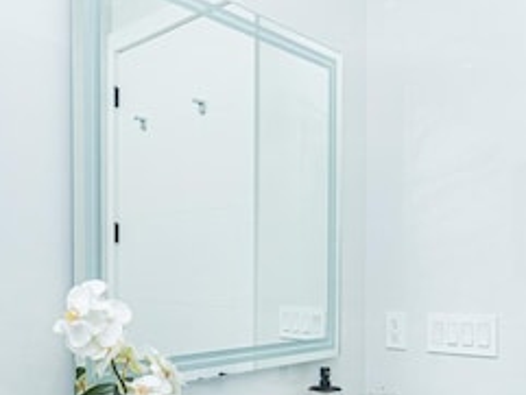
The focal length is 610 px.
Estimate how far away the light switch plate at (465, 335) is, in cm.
159.6
